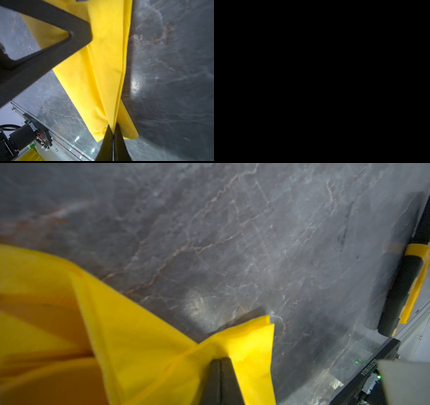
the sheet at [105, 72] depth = 7.9 cm
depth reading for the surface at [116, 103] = 8.1 cm
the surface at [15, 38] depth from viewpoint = 18.5 cm
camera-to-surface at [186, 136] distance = 6.6 cm
